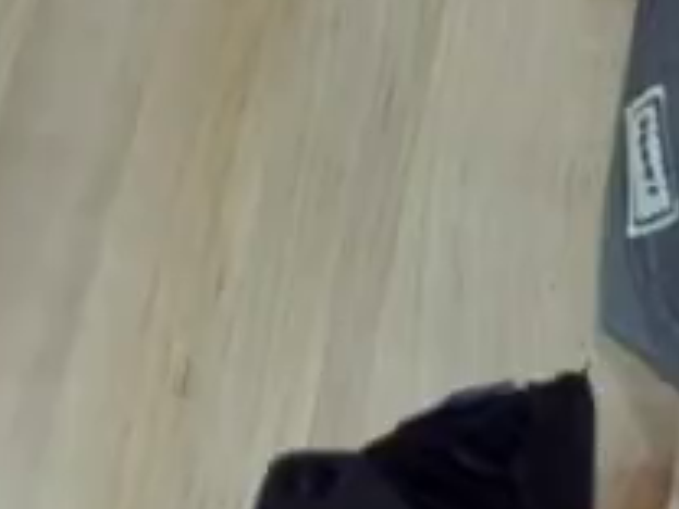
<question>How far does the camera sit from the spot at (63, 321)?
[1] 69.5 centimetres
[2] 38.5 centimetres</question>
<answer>[2]</answer>
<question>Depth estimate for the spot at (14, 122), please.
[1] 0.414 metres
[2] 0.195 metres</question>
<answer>[1]</answer>
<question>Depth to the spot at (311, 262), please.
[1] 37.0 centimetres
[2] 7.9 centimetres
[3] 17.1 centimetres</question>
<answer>[1]</answer>
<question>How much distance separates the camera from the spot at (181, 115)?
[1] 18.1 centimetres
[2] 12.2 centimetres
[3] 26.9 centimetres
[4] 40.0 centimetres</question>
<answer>[4]</answer>
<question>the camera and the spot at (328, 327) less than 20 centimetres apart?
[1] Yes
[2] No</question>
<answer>[2]</answer>
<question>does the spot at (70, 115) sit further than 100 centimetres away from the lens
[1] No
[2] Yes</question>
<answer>[1]</answer>
